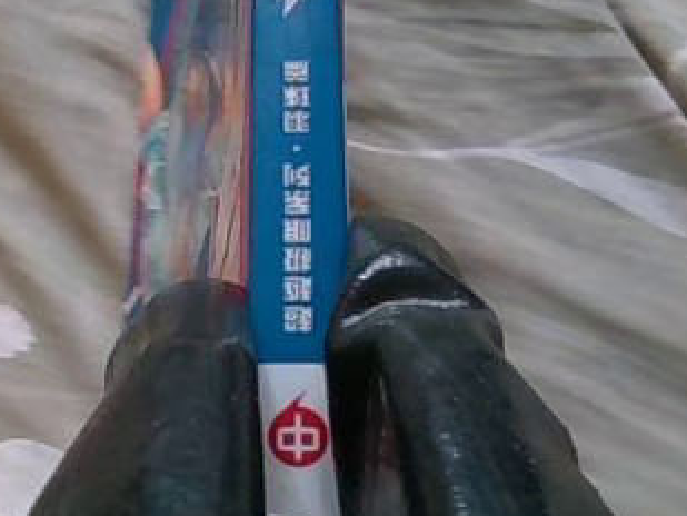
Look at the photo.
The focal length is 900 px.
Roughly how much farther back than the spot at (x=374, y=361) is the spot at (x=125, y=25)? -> Measured from the camera, the spot at (x=125, y=25) sits behind the spot at (x=374, y=361) by 0.18 meters.
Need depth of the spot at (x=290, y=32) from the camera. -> The distance between the lens and the spot at (x=290, y=32) is 0.10 meters.
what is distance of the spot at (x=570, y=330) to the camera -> Relative to the camera, the spot at (x=570, y=330) sits at a depth of 0.25 meters.
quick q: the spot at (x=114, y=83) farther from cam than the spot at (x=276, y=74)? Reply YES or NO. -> YES
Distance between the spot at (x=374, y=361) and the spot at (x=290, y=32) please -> The spot at (x=290, y=32) lies at a distance from the spot at (x=374, y=361) of about 0.04 meters.
